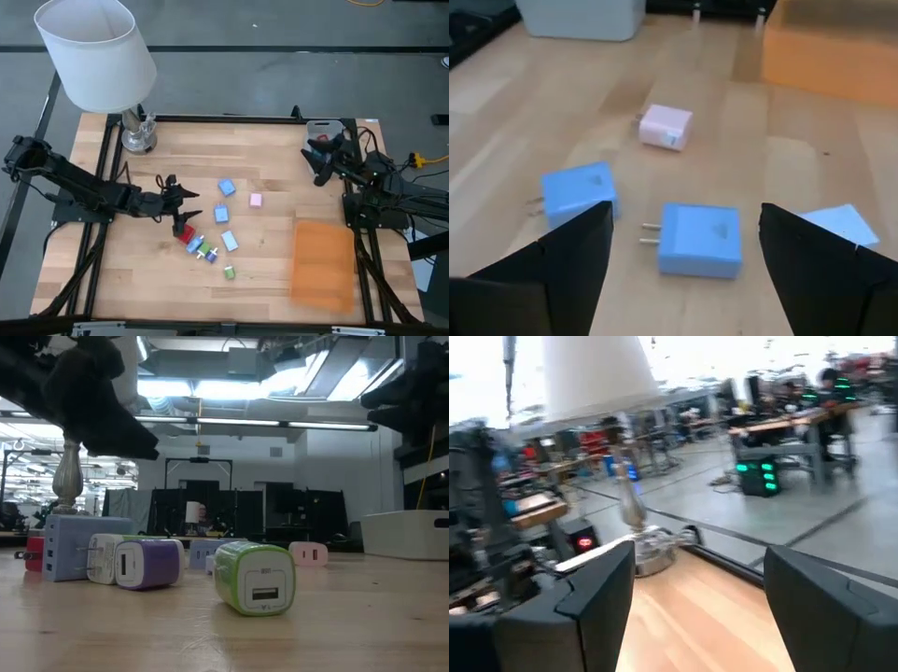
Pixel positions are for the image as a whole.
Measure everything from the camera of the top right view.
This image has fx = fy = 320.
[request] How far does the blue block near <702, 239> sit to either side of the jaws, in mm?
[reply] Right by 22 mm.
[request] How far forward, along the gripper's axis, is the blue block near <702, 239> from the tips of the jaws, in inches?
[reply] 3.6 in.
